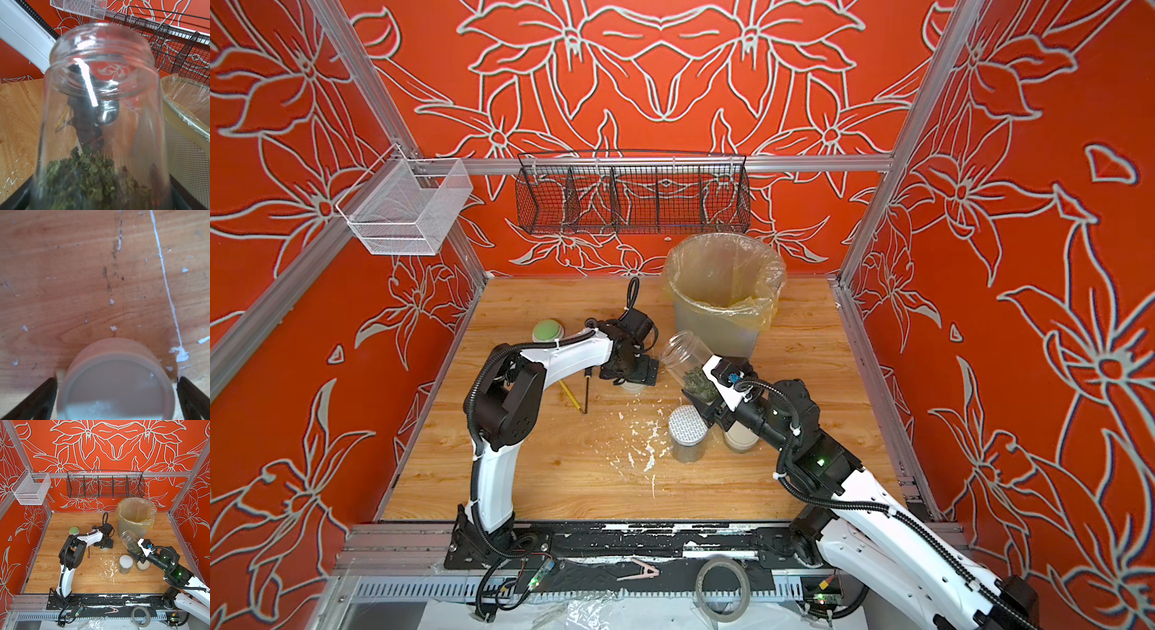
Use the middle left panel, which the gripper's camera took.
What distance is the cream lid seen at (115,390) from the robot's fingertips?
1.9 centimeters.
